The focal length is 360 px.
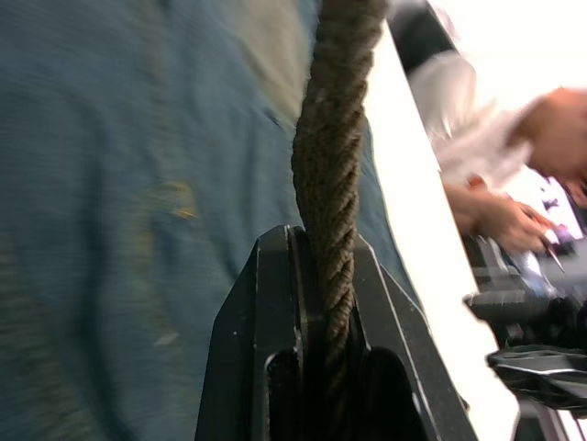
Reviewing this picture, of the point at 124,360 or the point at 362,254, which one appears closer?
the point at 362,254

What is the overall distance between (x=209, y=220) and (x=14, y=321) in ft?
0.271

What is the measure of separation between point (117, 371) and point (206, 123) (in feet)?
0.400

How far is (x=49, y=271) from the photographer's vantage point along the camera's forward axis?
118 millimetres

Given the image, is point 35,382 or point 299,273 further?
point 35,382

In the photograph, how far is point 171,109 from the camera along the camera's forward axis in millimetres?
174

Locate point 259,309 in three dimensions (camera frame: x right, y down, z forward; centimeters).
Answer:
(-0.6, 1.5, 6.0)

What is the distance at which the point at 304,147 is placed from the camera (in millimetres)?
66

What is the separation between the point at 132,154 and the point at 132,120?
0.054ft

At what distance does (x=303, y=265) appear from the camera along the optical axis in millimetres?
69

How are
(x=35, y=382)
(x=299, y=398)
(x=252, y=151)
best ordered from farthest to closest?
(x=252, y=151) > (x=35, y=382) > (x=299, y=398)

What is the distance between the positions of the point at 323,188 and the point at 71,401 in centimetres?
10.9

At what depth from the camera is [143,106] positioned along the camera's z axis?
163 millimetres

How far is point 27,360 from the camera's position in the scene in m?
0.108

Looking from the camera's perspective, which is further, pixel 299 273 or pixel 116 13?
pixel 116 13

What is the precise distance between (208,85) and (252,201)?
0.067 m

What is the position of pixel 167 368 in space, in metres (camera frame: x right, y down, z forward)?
(-0.047, 0.056, 0.134)

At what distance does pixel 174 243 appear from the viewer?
0.504 feet

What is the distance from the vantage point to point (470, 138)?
857mm

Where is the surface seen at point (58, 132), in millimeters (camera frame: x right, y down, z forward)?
(-88, -33, 134)

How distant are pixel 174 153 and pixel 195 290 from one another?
64 millimetres

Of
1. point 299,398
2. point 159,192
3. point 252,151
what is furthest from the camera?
point 252,151

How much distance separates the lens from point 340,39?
6.1 cm
